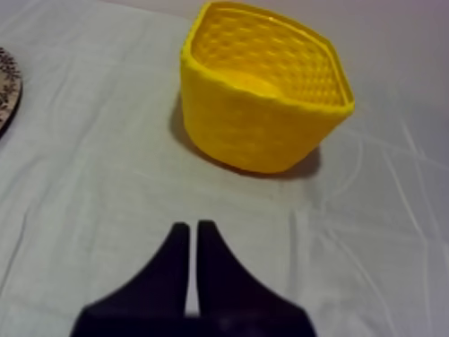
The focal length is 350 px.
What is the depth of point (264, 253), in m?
0.310
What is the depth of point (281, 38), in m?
0.450
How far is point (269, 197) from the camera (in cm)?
35.6
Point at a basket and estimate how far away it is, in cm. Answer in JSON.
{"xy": [269, 99], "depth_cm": 28.3}
